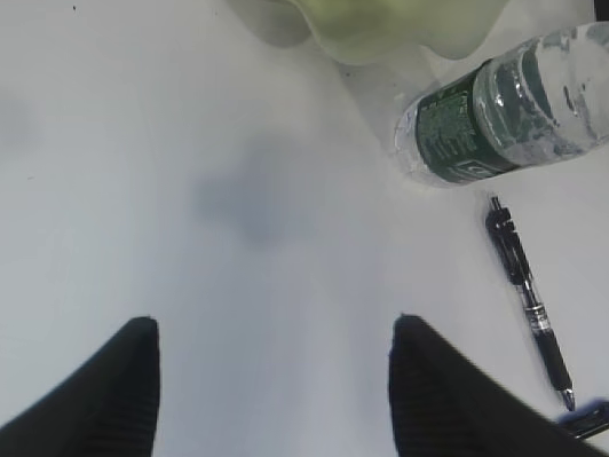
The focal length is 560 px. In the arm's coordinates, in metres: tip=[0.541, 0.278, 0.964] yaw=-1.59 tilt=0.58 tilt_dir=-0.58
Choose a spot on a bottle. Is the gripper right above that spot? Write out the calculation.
Bottle: pixel (542, 104)
Spot straight below the gripper: (153, 307)
Offset right in the picture ≈ 0.154 m
Offset up in the picture ≈ 0.094 m
Picture right, in the arm's axes = (cos(yaw), sin(yaw)) = (cos(-1.59), sin(-1.59)) = (-0.019, -1.000)
Picture up, in the arm's axes = (-sin(yaw), cos(yaw)) = (1.000, -0.019)
Move = offset right × picture right + offset up × picture up = 0.154 × (-0.019, -1.000) + 0.094 × (1.000, -0.019) = (0.091, -0.156) m
Goal = tip + move = (0.541, 0.278) + (0.091, -0.156) = (0.632, 0.122) m
Distance to move = √(0.091² + (-0.156)²) = 0.181 m
Lined up (within 0.02 m)? 0.181 ≥ 0.02, so no
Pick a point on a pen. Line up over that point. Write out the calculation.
Pen: pixel (500, 227)
Spot straight below the gripper: (153, 307)
Offset right in the picture ≈ 0.220 m
Offset up in the picture ≈ 0.049 m
Picture right, in the arm's axes = (cos(yaw), sin(yaw)) = (cos(-1.59), sin(-1.59)) = (-0.019, -1.000)
Picture up, in the arm's axes = (-sin(yaw), cos(yaw)) = (1.000, -0.019)
Move = offset right × picture right + offset up × picture up = 0.220 × (-0.019, -1.000) + 0.049 × (1.000, -0.019) = (0.045, -0.221) m
Goal = tip + move = (0.541, 0.278) + (0.045, -0.221) = (0.586, 0.057) m
Distance to move = √(0.045² + (-0.221)²) = 0.226 m
Lined up already (within 0.02 m)? 0.226 ≥ 0.02, so no
